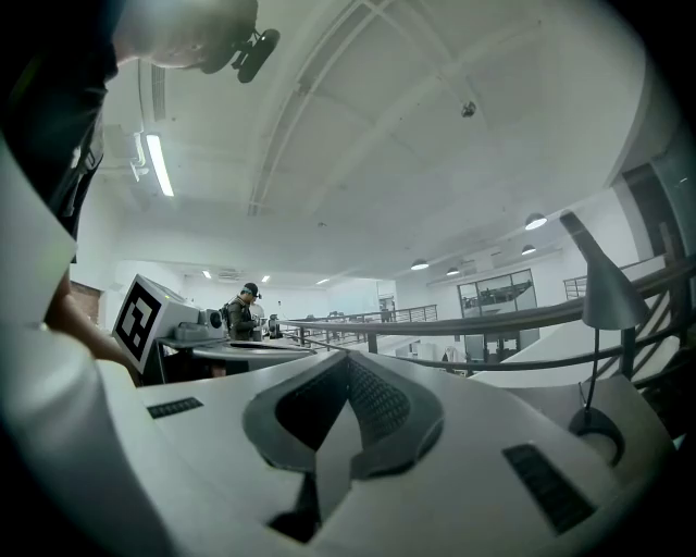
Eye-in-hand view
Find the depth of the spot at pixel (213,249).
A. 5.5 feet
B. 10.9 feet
B

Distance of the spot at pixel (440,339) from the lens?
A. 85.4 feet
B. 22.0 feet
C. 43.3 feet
B

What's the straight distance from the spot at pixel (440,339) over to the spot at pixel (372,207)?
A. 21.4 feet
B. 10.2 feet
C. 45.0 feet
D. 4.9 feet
A

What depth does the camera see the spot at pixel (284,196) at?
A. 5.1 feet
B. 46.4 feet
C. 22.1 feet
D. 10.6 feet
D

